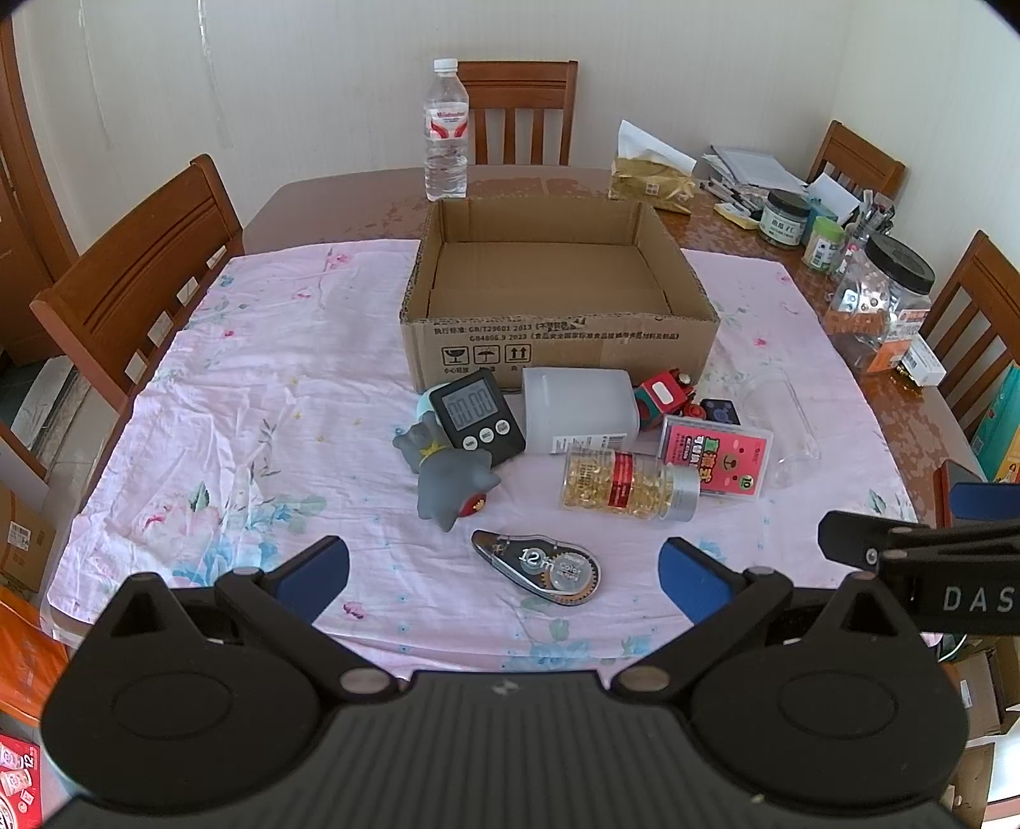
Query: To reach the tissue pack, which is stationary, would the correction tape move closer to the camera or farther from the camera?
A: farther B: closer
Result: A
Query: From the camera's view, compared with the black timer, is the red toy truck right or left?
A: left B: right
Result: B
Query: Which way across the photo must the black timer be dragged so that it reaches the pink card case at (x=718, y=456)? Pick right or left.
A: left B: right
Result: B
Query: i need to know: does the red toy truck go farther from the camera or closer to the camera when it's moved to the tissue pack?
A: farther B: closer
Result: A
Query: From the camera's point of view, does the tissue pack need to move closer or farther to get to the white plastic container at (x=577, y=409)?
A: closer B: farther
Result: A
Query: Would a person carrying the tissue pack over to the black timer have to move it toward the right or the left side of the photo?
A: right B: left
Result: B
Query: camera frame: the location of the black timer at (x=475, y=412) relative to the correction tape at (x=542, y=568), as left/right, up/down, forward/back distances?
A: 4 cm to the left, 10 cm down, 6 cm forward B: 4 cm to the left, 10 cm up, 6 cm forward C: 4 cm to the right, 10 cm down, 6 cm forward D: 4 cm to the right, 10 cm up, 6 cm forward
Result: B
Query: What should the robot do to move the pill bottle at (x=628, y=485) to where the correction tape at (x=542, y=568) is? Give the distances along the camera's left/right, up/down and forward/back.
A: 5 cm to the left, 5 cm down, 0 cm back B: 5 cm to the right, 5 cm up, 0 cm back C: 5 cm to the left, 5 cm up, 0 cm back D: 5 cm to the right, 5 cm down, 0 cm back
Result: A
